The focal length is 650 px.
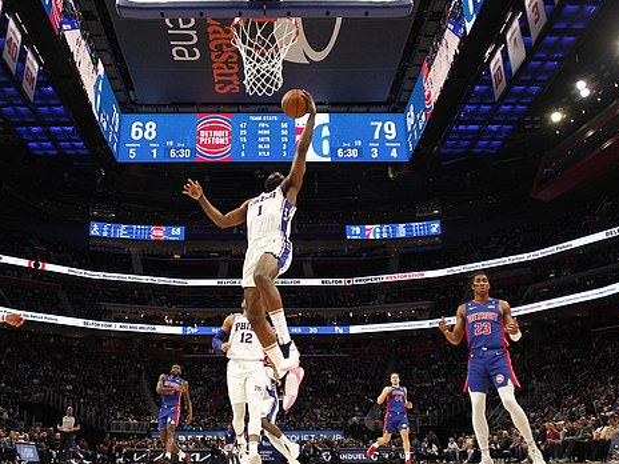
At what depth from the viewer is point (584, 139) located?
27.4m

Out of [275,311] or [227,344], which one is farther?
[227,344]

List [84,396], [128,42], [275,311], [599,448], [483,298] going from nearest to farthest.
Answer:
[275,311] → [483,298] → [599,448] → [128,42] → [84,396]

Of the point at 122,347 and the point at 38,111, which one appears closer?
the point at 38,111

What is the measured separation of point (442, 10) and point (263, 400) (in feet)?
47.4

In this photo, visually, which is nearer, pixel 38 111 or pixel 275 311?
pixel 275 311

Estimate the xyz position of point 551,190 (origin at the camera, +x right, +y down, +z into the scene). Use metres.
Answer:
(11.12, -1.93, 30.73)

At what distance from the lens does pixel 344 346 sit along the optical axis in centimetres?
3963

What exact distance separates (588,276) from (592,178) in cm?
498

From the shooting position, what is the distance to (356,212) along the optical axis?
38.9 m

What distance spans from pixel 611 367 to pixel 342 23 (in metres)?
18.4

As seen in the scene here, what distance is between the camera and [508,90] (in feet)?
65.6

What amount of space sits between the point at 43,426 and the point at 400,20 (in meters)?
23.1

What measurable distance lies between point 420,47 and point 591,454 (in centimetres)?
1279

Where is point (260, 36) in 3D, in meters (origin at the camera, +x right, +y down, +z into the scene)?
(-1.08, -4.29, 14.32)

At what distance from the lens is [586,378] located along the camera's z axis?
28354 mm

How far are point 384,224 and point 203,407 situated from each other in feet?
46.3

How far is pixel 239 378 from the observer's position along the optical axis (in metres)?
8.50

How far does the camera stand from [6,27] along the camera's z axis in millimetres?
15980

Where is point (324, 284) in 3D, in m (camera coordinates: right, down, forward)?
(0.86, 3.02, 37.46)

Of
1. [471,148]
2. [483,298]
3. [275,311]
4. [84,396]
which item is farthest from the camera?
[84,396]

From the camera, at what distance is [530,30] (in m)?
16.5

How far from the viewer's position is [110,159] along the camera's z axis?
80.8 feet
